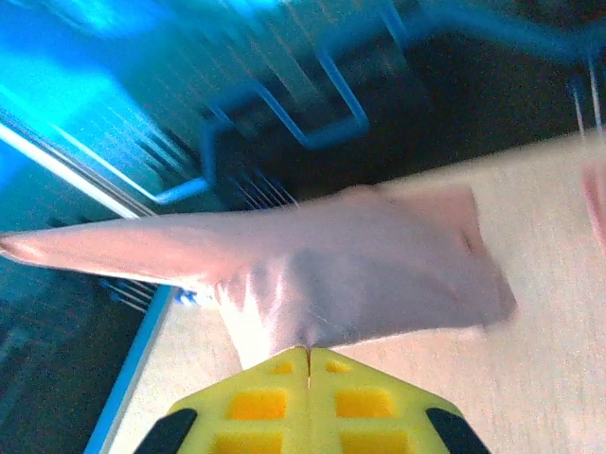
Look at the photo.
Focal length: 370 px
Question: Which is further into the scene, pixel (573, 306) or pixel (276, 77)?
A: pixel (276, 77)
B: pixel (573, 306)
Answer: A: pixel (276, 77)

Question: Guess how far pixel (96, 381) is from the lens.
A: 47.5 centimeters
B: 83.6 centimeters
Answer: B: 83.6 centimeters

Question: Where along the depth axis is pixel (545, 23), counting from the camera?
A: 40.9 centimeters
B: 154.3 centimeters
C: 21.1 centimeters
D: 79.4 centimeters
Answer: A: 40.9 centimeters

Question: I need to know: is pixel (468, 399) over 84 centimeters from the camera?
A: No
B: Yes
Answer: A: No

